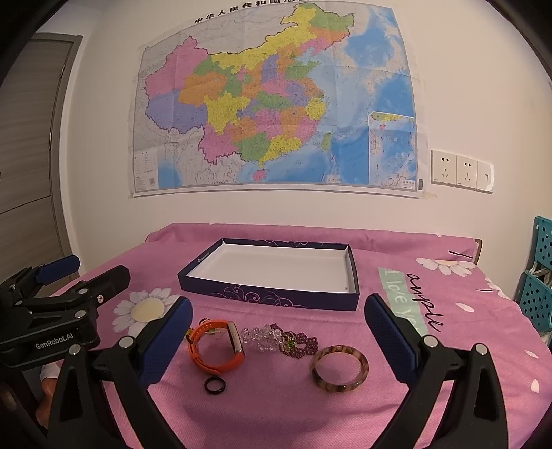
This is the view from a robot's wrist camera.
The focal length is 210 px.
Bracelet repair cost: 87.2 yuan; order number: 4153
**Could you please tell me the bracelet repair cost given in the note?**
The bracelet repair cost is 87.2 yuan.

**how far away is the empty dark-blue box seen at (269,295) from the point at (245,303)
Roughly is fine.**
44 millimetres

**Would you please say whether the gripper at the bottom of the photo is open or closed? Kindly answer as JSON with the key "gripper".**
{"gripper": "open"}

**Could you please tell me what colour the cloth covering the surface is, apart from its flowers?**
Pink

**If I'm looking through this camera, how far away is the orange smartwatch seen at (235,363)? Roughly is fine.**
193 millimetres

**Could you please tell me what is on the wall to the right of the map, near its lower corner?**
White power sockets

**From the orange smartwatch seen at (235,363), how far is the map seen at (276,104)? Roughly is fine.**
547 millimetres

